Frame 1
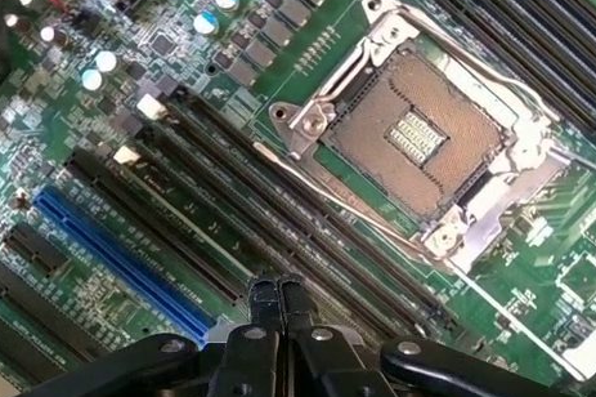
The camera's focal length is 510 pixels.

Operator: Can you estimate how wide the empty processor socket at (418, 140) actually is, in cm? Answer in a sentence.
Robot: A grasp on the empty processor socket at (418, 140) requires a jaw opening of about 5.9 centimetres.
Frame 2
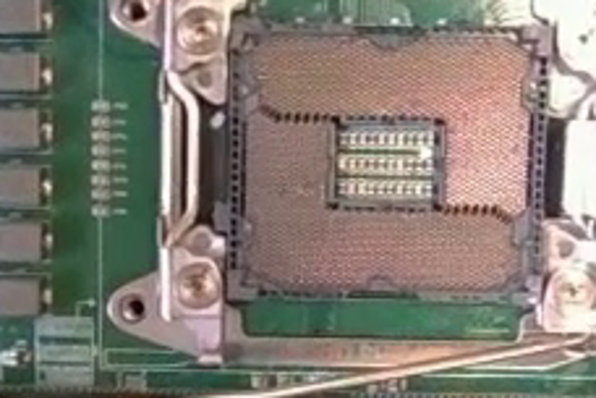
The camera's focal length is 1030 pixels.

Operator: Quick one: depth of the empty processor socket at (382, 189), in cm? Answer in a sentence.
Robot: Measured from the camera, the empty processor socket at (382, 189) is 19.4 centimetres away.
